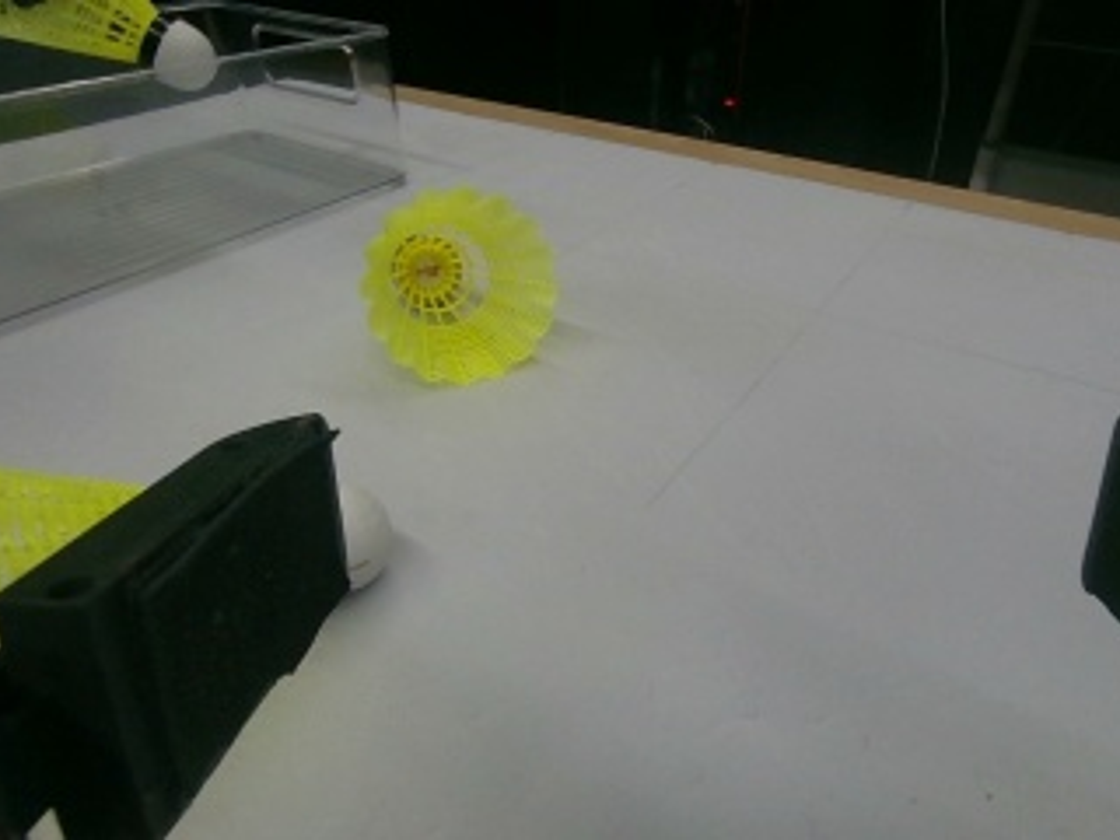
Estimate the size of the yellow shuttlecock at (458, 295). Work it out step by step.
True size ≈ 6.3 cm
Edge pixels: (458, 190), (458, 383)
Size in the image = 383 - 190 = 193 px
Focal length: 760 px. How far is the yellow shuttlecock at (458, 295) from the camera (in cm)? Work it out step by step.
Depth = focal length × true size / size in the image = 760 × 6.3 / 193 = 24.8 cm
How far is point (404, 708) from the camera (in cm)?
16.0
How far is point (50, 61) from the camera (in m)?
0.38
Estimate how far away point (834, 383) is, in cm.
26.5
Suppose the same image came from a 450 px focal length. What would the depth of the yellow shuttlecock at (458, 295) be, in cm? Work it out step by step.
Depth = focal length × true size / size in the image = 450 × 6.3 / 193 = 14.7 cm
